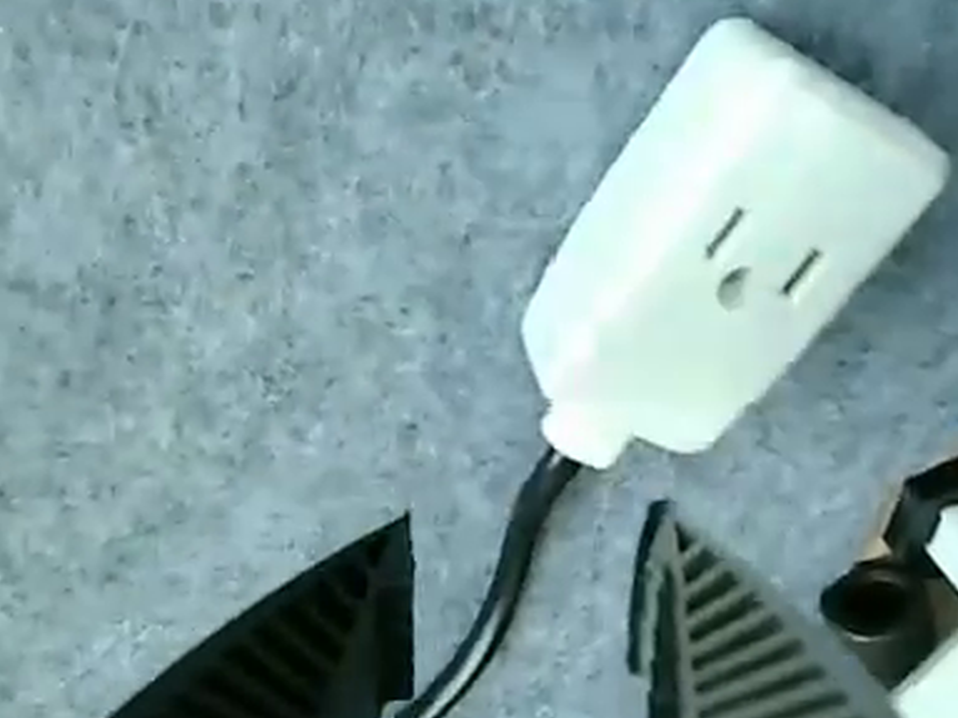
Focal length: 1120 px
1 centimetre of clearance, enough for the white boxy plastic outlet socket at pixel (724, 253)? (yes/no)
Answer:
No
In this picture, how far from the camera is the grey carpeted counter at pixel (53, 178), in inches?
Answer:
Roughly 5.2 inches
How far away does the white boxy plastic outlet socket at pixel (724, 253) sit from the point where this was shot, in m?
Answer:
Roughly 0.131 metres
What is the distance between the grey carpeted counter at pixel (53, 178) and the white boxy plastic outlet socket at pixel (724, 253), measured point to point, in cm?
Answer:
Roughly 7.9 centimetres
